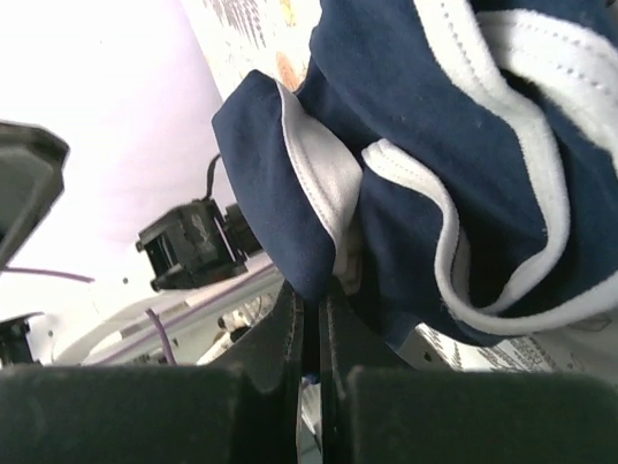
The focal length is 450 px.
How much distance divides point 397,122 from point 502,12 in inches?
1.59

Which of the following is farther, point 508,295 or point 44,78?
point 44,78

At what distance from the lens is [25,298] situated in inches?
28.43

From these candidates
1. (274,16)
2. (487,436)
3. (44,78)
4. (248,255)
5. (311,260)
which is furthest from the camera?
(44,78)

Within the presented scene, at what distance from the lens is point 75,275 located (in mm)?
748

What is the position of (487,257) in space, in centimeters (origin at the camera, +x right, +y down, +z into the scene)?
(4.1, 0.6, 10.3)

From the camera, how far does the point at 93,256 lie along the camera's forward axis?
2.497 ft

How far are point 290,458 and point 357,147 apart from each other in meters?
0.091

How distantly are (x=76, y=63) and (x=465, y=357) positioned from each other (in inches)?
26.42

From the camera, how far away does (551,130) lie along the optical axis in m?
0.073

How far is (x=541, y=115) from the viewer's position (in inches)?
2.83

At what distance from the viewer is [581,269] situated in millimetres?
82

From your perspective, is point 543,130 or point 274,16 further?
point 274,16

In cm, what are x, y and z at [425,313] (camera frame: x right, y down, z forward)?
(3.0, 2.1, 11.8)

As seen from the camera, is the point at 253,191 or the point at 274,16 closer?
the point at 253,191

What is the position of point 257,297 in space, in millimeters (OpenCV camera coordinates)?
(-93, 118, 821)

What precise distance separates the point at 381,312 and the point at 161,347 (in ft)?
2.194

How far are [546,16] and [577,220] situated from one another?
36 millimetres

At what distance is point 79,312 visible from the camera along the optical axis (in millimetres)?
488

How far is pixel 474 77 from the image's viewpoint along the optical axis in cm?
6.9

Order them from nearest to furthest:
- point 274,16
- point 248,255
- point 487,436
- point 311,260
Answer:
point 487,436
point 311,260
point 274,16
point 248,255

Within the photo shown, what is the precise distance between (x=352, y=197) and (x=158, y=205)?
69.7cm

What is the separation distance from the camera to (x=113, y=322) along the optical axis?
49.0 centimetres
